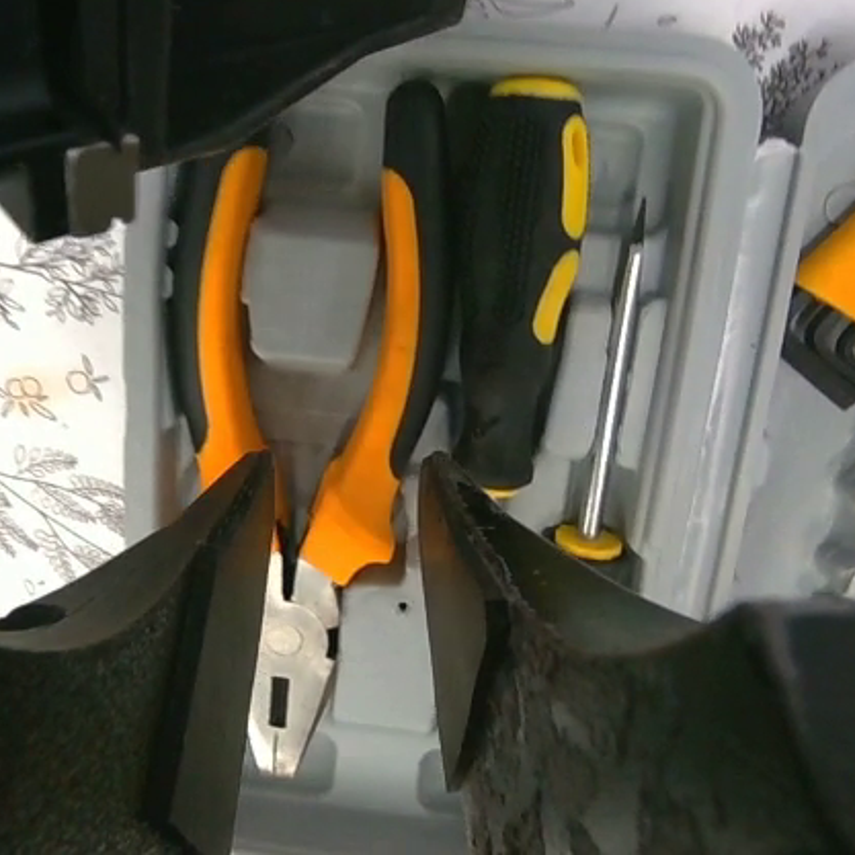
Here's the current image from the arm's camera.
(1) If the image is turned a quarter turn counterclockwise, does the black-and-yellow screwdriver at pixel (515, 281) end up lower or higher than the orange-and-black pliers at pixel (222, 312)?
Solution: higher
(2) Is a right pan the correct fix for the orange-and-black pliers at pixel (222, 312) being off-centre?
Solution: no
